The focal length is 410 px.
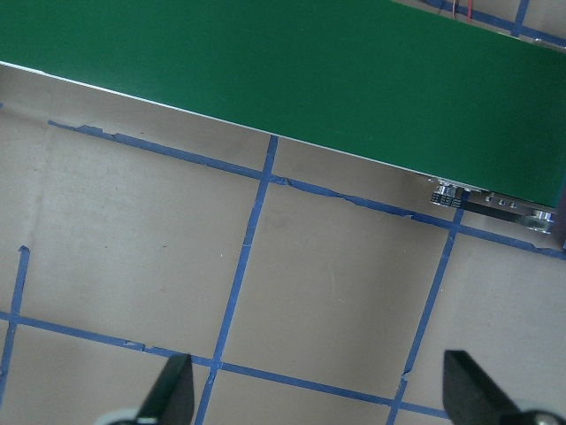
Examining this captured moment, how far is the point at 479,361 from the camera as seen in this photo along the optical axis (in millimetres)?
535

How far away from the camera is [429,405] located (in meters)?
0.54

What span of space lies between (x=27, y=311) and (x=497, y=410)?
53.9 cm

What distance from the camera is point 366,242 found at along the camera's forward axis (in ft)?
1.64

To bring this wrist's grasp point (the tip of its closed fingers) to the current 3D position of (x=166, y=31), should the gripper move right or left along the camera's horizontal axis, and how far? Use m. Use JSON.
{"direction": "left", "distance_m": 0.122}

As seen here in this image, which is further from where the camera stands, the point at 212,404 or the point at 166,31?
the point at 212,404

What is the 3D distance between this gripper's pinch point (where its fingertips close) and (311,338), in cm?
37.3

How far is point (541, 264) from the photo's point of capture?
516 millimetres

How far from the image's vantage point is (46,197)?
0.47 meters

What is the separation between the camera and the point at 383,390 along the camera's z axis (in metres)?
0.54

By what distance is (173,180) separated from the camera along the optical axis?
1.569 feet

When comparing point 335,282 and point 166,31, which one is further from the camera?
point 335,282

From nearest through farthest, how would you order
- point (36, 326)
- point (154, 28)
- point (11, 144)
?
point (154, 28), point (11, 144), point (36, 326)

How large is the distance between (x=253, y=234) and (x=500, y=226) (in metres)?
0.30

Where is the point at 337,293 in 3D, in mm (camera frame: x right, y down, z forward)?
(66, 99, 510)

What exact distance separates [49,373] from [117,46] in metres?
0.40

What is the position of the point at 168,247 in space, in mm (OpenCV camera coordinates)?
(-138, 40, 491)

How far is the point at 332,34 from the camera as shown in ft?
1.29

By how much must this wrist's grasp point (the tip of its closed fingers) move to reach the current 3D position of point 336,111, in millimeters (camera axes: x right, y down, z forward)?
(39, -158, 241)

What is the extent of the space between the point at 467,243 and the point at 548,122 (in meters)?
0.16

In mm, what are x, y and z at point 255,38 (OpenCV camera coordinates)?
(-28, -167, 391)

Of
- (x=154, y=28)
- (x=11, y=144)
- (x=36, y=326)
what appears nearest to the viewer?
(x=154, y=28)

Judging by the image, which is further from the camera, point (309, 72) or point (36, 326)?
point (36, 326)

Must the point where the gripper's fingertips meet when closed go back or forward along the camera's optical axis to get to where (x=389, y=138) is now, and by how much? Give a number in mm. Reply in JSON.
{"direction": "forward", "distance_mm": 247}

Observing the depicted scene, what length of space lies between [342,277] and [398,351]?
12.4 cm

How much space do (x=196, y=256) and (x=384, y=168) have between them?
0.811 ft

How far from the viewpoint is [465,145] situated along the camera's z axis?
0.41 m
